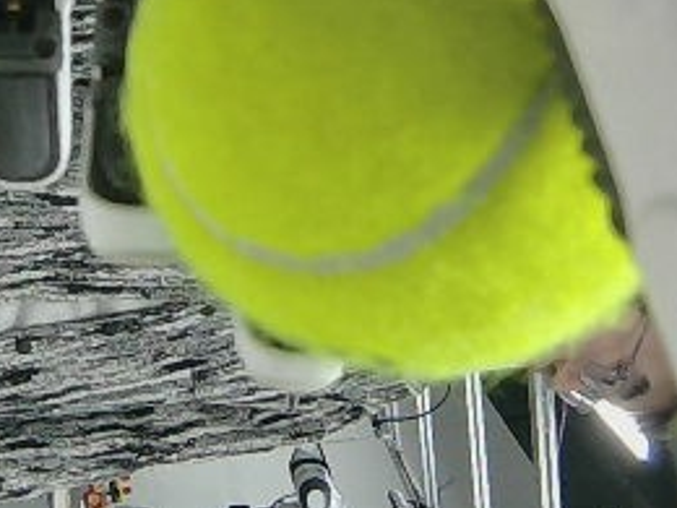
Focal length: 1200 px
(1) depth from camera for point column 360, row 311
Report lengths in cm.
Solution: Approx. 11.6 cm.
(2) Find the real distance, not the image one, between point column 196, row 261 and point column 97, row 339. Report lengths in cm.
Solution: Approx. 109.6 cm.
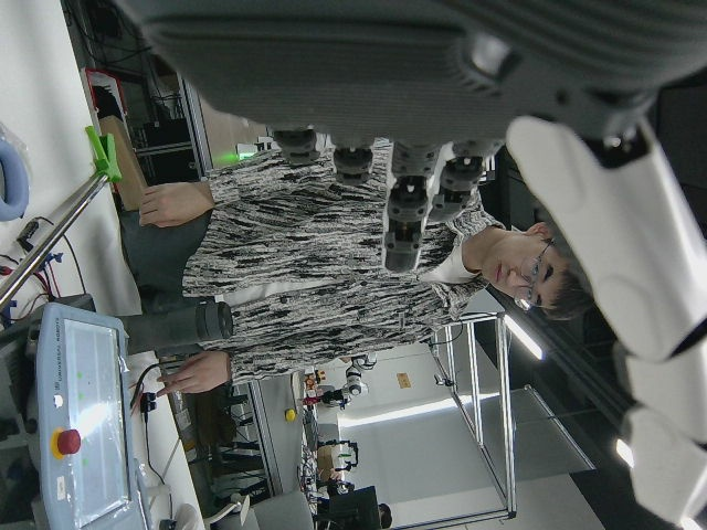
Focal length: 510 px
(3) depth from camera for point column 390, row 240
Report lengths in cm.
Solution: Approx. 21.2 cm.
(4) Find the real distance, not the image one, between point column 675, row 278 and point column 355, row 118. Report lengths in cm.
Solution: Approx. 6.1 cm.
